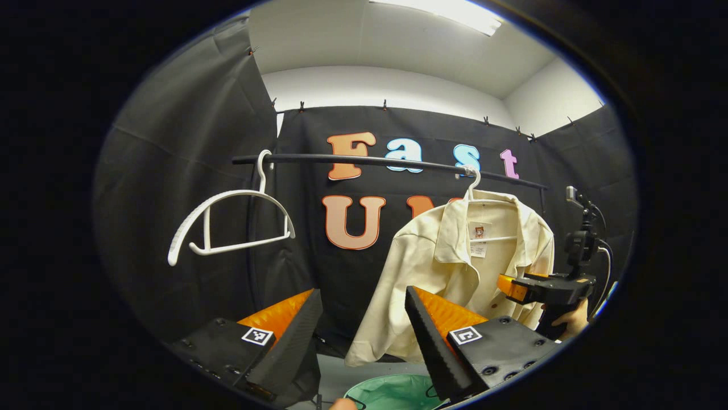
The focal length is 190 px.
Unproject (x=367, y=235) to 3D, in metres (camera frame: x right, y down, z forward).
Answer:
(0.027, 0.157, 0.892)

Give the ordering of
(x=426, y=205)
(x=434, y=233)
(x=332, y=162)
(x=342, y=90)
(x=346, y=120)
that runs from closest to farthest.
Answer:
(x=332, y=162) < (x=434, y=233) < (x=426, y=205) < (x=346, y=120) < (x=342, y=90)

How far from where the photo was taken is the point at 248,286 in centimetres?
55.8

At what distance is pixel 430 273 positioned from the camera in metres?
0.359

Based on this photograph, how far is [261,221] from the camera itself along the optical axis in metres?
0.734

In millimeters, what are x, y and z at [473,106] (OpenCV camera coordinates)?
(1290, -1334, 1496)

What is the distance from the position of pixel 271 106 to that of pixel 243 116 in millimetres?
332

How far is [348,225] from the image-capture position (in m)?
0.925

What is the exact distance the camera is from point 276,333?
0.066 m

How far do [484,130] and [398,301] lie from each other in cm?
131.6

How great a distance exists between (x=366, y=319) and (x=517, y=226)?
0.447 meters

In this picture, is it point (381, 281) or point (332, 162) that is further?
point (381, 281)

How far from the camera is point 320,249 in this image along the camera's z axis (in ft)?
3.102

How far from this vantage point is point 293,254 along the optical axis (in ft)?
2.971

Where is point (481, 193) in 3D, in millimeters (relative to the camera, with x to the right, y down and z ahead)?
(263, -36, 339)

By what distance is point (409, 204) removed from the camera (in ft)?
2.902

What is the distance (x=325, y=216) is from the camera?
93.6cm

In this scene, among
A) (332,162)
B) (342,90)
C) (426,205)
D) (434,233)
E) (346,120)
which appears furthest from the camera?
(342,90)

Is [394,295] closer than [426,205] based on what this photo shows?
Yes

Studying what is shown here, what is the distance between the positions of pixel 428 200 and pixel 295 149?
2.642 feet

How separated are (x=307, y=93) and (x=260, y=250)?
5.424ft

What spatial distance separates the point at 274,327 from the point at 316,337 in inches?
44.75

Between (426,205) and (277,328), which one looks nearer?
(277,328)
